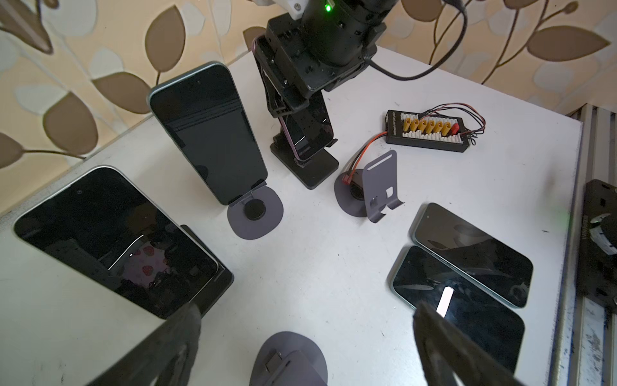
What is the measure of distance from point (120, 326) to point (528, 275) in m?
0.519

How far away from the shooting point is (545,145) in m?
0.395

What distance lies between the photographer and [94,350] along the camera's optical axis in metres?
0.250

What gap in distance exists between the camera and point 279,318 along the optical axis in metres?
0.264

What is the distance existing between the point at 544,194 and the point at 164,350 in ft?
1.674

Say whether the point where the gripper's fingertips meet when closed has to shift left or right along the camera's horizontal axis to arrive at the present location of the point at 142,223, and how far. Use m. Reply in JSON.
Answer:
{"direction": "left", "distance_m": 0.147}

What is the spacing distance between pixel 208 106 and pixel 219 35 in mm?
431

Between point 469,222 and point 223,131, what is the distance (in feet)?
1.183

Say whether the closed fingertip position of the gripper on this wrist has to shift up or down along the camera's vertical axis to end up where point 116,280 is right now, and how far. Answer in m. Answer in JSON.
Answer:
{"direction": "down", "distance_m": 0.021}

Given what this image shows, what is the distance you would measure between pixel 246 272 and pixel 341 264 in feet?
0.426

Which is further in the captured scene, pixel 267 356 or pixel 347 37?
pixel 267 356

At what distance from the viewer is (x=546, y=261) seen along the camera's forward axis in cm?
29.7

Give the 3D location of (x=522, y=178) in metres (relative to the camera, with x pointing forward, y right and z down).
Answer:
(0.361, 0.360, -0.022)

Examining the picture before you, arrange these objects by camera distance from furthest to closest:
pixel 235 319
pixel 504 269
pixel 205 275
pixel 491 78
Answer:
pixel 491 78 → pixel 504 269 → pixel 235 319 → pixel 205 275

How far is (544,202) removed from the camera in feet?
1.114

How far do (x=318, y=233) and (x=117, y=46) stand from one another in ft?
1.500

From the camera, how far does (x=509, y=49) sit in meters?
0.473

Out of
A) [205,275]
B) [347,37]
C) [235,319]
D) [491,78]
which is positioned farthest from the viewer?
[491,78]

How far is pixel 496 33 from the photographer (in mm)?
468

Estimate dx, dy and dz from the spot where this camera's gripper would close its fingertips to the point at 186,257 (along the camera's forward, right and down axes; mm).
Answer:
(129, -125, 13)

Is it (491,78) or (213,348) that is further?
(491,78)

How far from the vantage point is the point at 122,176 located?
0.177 meters

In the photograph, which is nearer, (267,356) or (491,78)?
(267,356)

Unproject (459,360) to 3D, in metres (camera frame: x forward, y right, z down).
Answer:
(0.066, 0.047, 0.048)

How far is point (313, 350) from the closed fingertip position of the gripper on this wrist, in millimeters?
195

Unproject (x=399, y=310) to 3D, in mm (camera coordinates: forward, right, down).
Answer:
(269, 114, 138)

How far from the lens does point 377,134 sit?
41.0 centimetres
